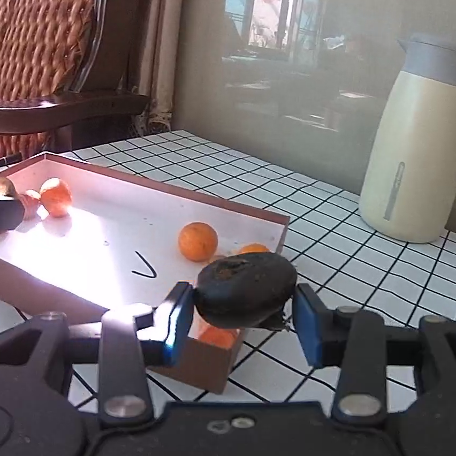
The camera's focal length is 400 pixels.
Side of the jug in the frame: right.
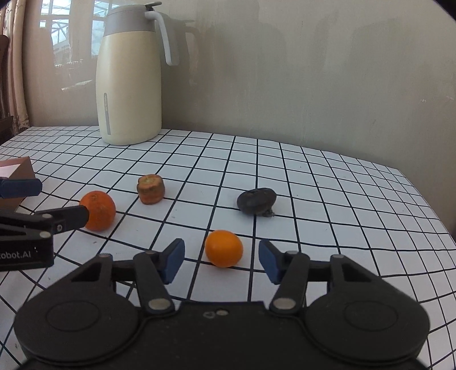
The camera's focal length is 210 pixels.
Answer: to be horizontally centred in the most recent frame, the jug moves right.
